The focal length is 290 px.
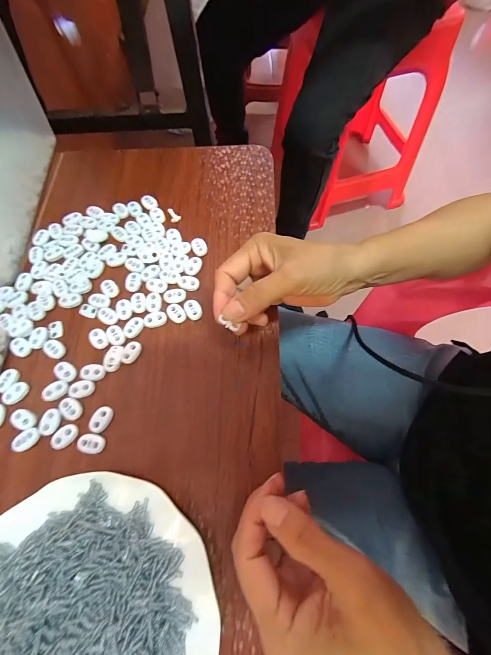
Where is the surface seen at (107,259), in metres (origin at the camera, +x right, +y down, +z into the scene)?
(-0.154, -0.076, 0.321)

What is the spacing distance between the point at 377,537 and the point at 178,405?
0.254m

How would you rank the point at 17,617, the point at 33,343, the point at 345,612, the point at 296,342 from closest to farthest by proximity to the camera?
the point at 345,612
the point at 17,617
the point at 33,343
the point at 296,342

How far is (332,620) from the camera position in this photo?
0.487 feet

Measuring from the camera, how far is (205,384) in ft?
0.891

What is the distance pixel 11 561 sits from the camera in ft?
0.680

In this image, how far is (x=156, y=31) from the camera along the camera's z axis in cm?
39.5

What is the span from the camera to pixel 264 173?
365 mm

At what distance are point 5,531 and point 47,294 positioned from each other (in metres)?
0.210

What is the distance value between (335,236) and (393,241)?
31.43 inches

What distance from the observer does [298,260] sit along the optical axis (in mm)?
221

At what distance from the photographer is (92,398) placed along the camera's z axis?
0.268 m

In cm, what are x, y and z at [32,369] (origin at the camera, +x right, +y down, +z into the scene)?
(-20.9, 4.1, 28.3)

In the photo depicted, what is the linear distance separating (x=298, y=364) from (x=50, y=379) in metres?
0.283

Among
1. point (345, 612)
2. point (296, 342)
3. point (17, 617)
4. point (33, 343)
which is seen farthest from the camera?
point (296, 342)

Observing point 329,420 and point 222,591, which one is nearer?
point 222,591

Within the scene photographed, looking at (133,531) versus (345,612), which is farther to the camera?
(133,531)

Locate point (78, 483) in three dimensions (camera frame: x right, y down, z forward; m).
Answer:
(-0.129, 0.121, 0.222)

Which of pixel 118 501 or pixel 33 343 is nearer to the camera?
pixel 118 501

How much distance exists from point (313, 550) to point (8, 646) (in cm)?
21.2

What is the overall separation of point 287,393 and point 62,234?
1.144ft

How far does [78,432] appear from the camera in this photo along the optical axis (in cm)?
25.5

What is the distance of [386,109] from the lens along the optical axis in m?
0.970
